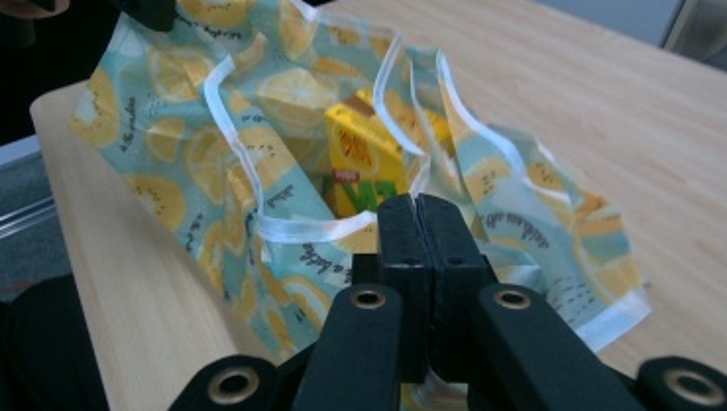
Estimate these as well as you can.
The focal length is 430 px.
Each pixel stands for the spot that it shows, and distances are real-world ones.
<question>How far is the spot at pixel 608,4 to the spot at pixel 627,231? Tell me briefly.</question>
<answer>It's about 137.0 cm.</answer>
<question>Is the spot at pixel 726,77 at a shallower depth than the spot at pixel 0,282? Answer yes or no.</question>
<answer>Yes.</answer>
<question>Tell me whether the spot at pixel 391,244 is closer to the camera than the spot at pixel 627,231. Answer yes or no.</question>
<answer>Yes.</answer>
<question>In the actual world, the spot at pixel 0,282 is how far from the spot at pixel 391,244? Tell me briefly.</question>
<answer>Somewhere around 154.4 cm.</answer>
